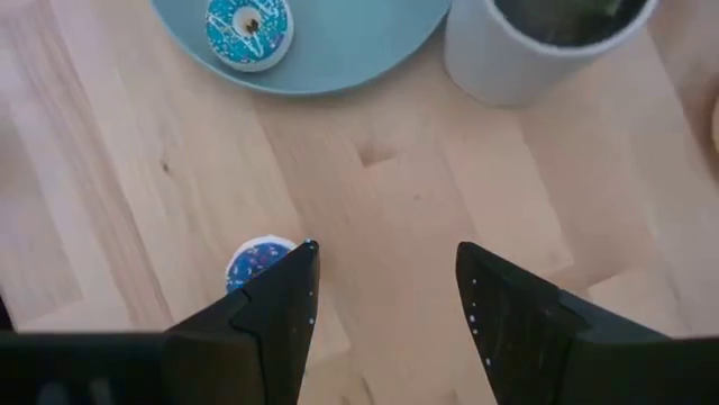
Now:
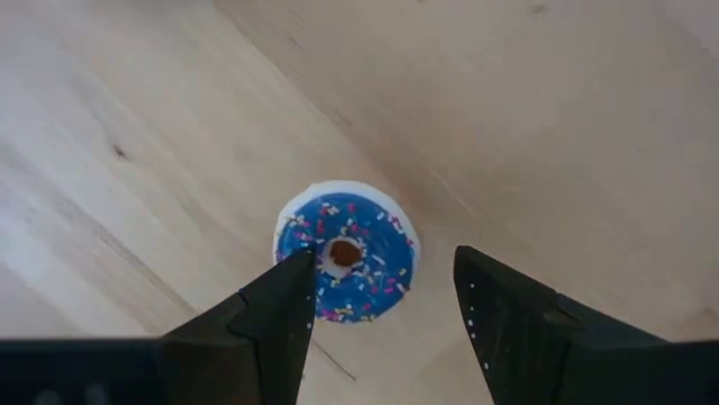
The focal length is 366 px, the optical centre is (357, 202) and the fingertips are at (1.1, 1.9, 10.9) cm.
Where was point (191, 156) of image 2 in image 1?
[206, 188]
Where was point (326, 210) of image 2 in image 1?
[270, 252]
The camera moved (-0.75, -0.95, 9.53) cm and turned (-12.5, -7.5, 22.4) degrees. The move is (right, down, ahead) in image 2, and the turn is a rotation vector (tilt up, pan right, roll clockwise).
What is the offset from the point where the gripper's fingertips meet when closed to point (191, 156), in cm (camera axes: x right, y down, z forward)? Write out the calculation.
In image 1: (206, 188)
Lens distortion: small
Corrected for the turn = (206, 188) rotated by (12.5, 7.5, -22.4) degrees = (247, 159)
Parallax in x = 247 - 191 = 56 px
Pixels from centre = 247 - 357 = -110 px
Depth = (focal length · move right - pixels from centre · move ahead) / parallax = (366 · (-0.75) - (-110) · 9.53) / 56 = (-274.5 - (-1048.3)) / 56 = 773.8 / 56 = 13.8 cm
Right of the camera = (x - centre x) · depth / focal length = (191 - 357) · 13.8 / 366 = -6.3 cm
Down from the camera = (y - centre y) · depth / focal length = (156 - 202) · 13.8 / 366 = -1.7 cm
From the fingertips = (right, down, depth) - fingertips = (-6.3, -1.7, 13.8) - (1.1, 1.9, 10.9) = (-7.4, -3.6, 2.9) cm
Between the fingers? no
